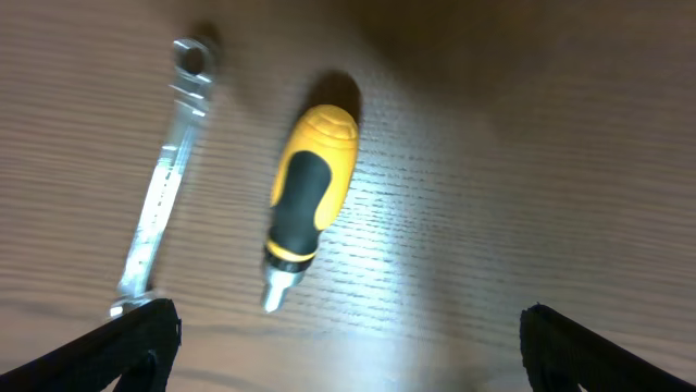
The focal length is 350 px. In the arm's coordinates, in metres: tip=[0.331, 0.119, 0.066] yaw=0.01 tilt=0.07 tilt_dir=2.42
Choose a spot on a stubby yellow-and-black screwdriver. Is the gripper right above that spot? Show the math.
Stubby yellow-and-black screwdriver: pixel (309, 185)
Spot straight below the gripper: (357, 199)
Error right in the picture: about -0.018 m
Error up in the picture: about 0.017 m
Picture right, in the arm's axes = (cos(yaw), sin(yaw)) = (cos(0.01), sin(0.01)) = (1.000, 0.010)
Picture up, in the arm's axes = (-sin(yaw), cos(yaw)) = (-0.010, 1.000)
Move = error right * picture right + error up * picture up = -0.018 * (1.000, 0.010) + 0.017 * (-0.010, 1.000) = (-0.018, 0.017) m
Target = tip + move = (0.331, 0.119) + (-0.018, 0.017) = (0.313, 0.136) m
Length of the move = sqrt((-0.018)^2 + 0.017^2) = 0.025 m
Lined up (within 0.02 m)? 0.025 >= 0.02, so no
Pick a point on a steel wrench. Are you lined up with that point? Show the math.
Steel wrench: pixel (165, 185)
Spot straight below the gripper: (357, 199)
Error right in the picture: about -0.093 m
Error up in the picture: about 0.006 m
Picture right, in the arm's axes = (cos(yaw), sin(yaw)) = (cos(0.01), sin(0.01)) = (1.000, 0.010)
Picture up, in the arm's axes = (-sin(yaw), cos(yaw)) = (-0.010, 1.000)
Move = error right * picture right + error up * picture up = -0.093 * (1.000, 0.010) + 0.006 * (-0.010, 1.000) = (-0.093, 0.005) m
Target = tip + move = (0.331, 0.119) + (-0.093, 0.005) = (0.238, 0.124) m
Length of the move = sqrt((-0.093)^2 + 0.005^2) = 0.093 m
Lined up (within 0.02 m)? 0.093 >= 0.02, so no
